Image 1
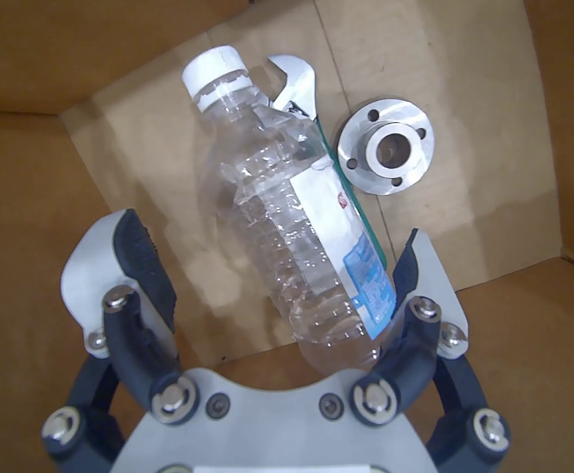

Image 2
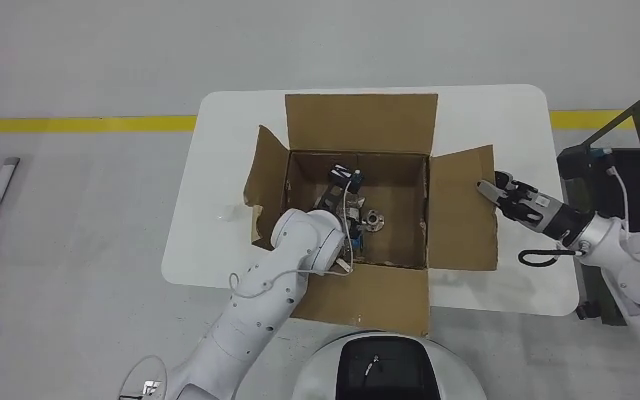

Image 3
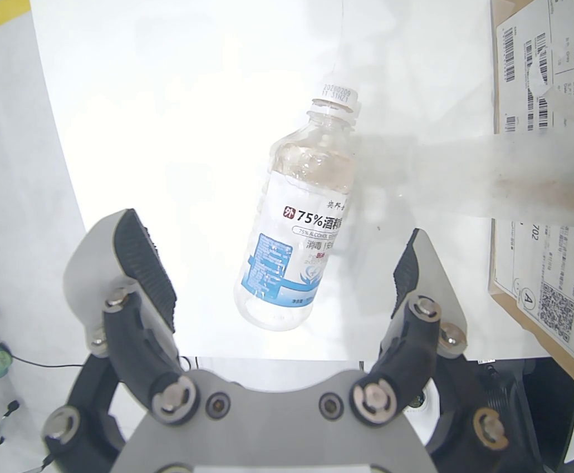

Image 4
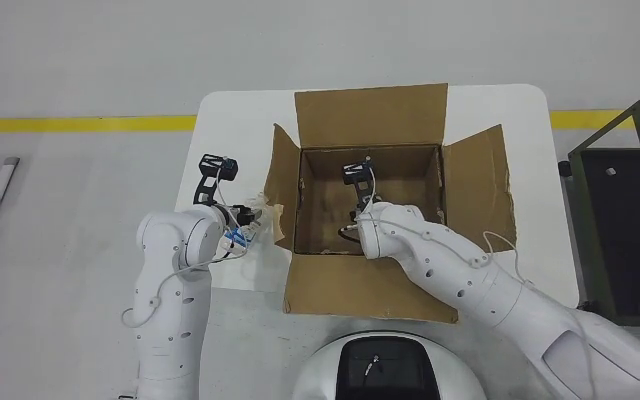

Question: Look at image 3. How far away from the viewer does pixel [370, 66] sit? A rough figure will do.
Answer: Pixel [370, 66] sits 192 mm from the camera.

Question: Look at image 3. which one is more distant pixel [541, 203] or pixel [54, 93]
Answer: Of pixel [541, 203] and pixel [54, 93], the more remote from the camera is pixel [54, 93].

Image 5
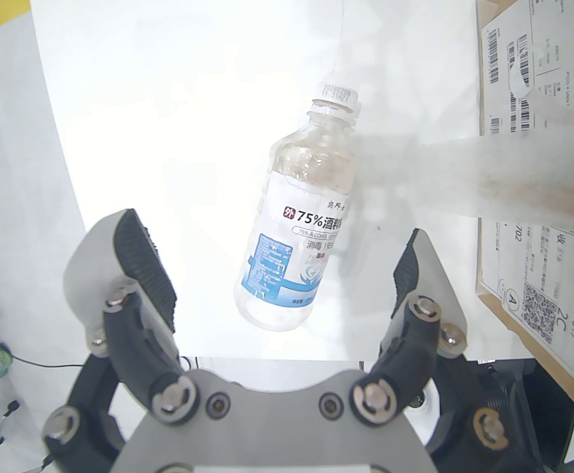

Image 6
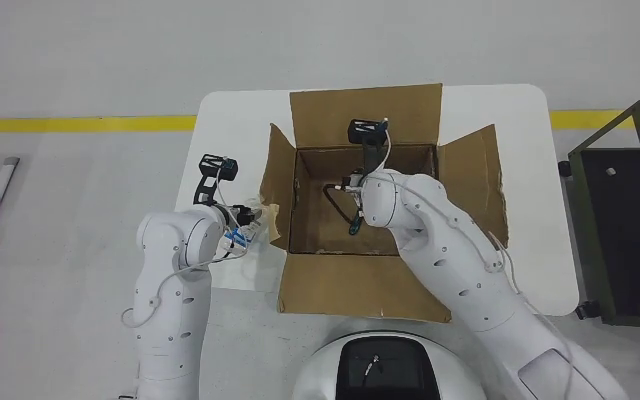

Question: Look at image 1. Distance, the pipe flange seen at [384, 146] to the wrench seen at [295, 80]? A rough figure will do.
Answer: Taking depth into account, the pipe flange seen at [384, 146] and the wrench seen at [295, 80] are 66 mm apart.

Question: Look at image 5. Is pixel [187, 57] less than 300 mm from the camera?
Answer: Yep.

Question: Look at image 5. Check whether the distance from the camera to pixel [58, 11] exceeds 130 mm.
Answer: Yep.

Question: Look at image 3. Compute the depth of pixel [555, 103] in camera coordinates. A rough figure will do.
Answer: Measured from the camera, pixel [555, 103] is 131 mm away.

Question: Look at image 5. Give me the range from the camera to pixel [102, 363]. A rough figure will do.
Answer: Pixel [102, 363] is at a depth of 80 mm.

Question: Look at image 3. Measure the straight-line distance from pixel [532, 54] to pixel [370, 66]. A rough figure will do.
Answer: distance from pixel [532, 54] to pixel [370, 66] is roughly 98 mm

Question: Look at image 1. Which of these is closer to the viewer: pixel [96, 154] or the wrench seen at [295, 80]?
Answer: Of the wrench seen at [295, 80] and pixel [96, 154], the one nearer the lens is the wrench seen at [295, 80].

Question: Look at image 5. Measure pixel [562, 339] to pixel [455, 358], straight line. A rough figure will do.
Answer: From pixel [562, 339] to pixel [455, 358] it is 98 mm.

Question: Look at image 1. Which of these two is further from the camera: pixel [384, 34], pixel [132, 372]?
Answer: Of pixel [384, 34] and pixel [132, 372], the one with the larger depth is pixel [384, 34].

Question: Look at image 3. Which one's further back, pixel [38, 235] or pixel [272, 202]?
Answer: Of pixel [38, 235] and pixel [272, 202], the more distant from the viewpoint is pixel [38, 235].

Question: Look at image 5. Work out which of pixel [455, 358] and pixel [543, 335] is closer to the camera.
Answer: Of pixel [455, 358] and pixel [543, 335], the shallower in depth is pixel [455, 358].

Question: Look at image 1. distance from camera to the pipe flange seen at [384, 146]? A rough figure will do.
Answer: The estimated depth of the pipe flange seen at [384, 146] from the camera is 162 mm.

